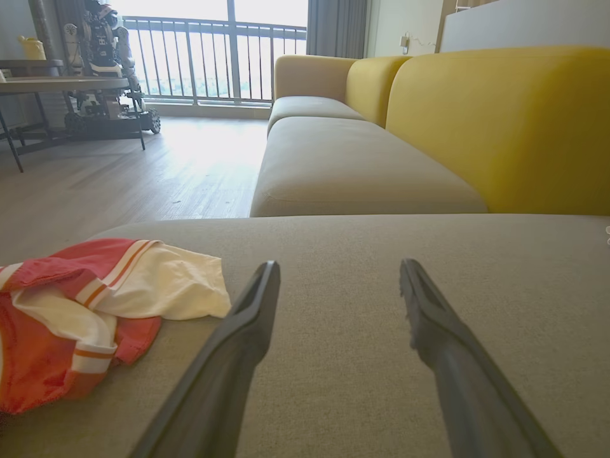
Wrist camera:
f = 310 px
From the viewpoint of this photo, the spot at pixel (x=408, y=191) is 71.5 cm away.
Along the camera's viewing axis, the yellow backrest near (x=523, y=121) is 67.0 cm out.
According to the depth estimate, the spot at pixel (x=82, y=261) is 31.7 cm from the camera.
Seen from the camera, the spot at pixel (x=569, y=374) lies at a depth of 22.6 cm.
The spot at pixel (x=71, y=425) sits 21.0 cm from the camera.
